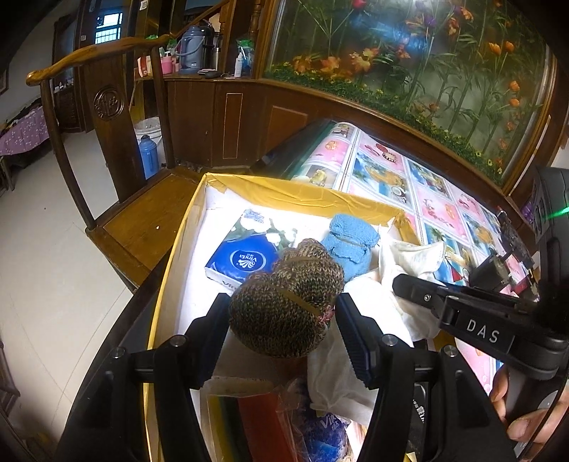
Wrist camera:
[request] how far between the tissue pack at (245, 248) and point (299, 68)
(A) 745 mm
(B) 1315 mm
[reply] (B) 1315 mm
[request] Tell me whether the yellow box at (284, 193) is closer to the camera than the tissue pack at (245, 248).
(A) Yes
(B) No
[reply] (B) No
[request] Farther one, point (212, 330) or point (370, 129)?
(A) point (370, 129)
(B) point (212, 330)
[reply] (A) point (370, 129)
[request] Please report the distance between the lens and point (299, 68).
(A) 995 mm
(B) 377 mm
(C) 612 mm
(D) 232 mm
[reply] (A) 995 mm
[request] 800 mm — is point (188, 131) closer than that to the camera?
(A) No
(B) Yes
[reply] (A) No
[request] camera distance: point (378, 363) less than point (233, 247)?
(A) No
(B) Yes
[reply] (B) Yes
